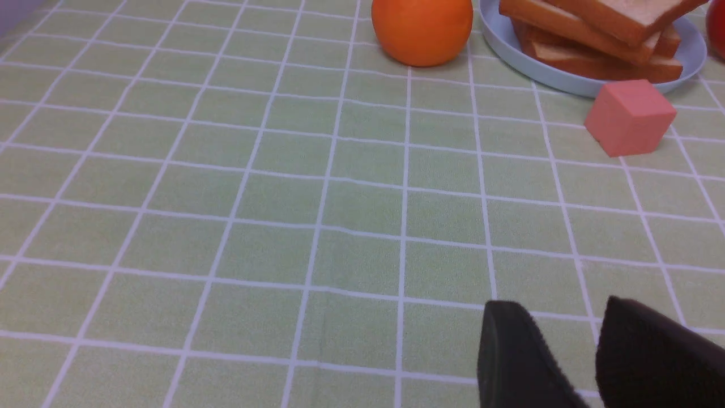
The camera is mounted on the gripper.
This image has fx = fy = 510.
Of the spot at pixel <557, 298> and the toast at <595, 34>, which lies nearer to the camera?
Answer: spot at pixel <557, 298>
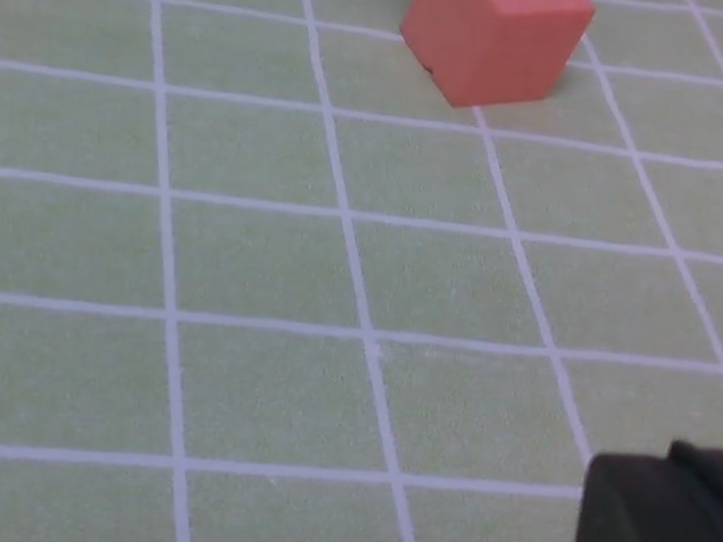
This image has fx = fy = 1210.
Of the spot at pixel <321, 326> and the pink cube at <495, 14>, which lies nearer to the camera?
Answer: spot at pixel <321, 326>
